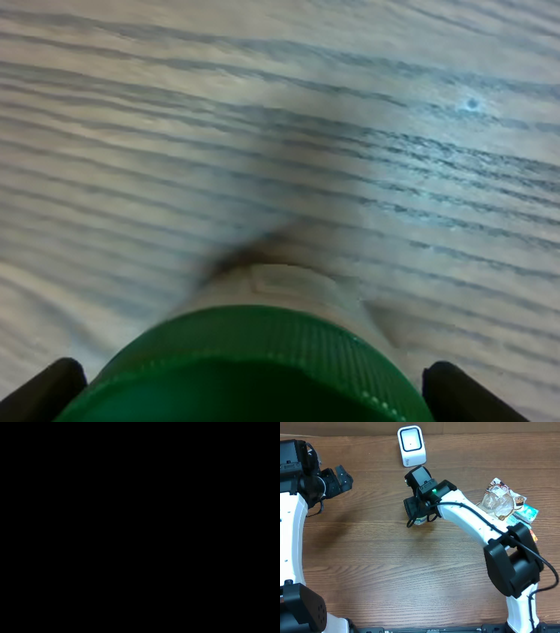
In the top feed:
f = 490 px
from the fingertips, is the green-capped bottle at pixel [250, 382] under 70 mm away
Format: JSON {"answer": true}
